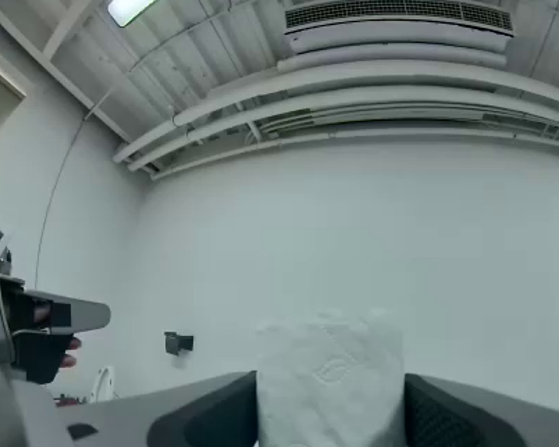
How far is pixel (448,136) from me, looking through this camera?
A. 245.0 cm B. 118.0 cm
B
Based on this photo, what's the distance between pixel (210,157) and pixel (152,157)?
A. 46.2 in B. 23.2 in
B
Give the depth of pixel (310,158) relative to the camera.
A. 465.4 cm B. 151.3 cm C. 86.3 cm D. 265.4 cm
B
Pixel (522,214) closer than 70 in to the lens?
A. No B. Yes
B
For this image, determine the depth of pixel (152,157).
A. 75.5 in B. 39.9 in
A
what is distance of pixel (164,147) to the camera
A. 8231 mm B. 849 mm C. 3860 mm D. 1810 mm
D
